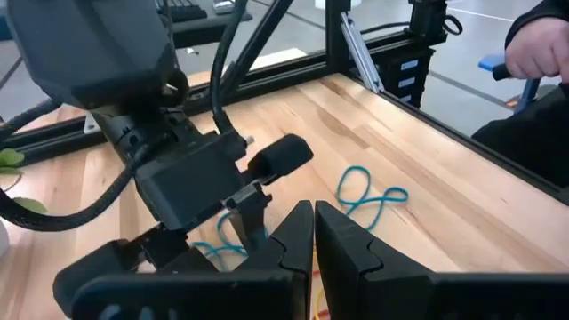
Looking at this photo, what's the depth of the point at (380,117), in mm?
421 millimeters
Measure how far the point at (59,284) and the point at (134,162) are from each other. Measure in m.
0.080 meters
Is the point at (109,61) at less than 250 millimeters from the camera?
Yes
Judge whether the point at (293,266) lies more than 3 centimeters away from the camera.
Yes
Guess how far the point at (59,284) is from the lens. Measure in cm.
16.2 centimeters
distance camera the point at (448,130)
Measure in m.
0.383 meters
